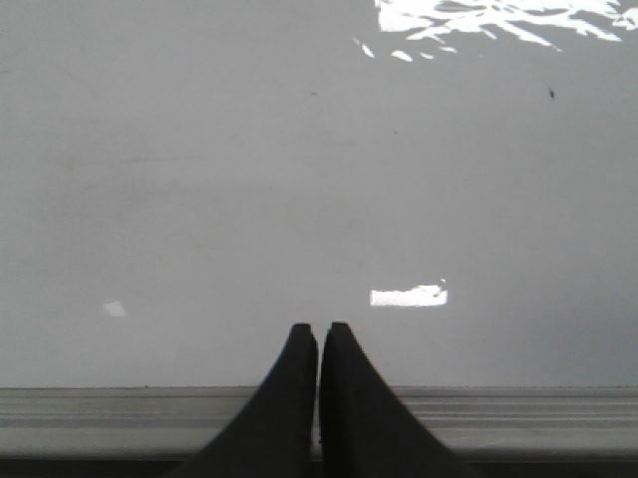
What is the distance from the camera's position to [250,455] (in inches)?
2.54

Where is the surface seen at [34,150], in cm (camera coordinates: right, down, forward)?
(-10.1, -2.4, 17.5)

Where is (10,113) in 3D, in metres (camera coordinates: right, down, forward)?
(-0.110, -0.038, 0.177)

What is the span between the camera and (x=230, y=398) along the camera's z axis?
0.16 m

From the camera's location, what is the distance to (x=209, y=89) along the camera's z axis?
175 mm

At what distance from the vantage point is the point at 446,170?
0.558 ft

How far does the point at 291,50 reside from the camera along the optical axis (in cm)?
17.5

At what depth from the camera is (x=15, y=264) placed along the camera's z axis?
6.76 inches

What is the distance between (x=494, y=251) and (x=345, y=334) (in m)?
0.08

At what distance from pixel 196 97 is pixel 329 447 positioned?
0.13 m

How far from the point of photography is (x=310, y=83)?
17.4 cm

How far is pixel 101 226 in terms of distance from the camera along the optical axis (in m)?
0.17

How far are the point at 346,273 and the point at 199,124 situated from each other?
7.3 cm

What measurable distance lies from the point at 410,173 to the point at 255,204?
5.5 centimetres

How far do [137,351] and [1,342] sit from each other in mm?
46

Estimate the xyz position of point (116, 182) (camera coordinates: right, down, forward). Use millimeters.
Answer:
(-71, -13, 174)

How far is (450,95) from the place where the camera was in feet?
0.56
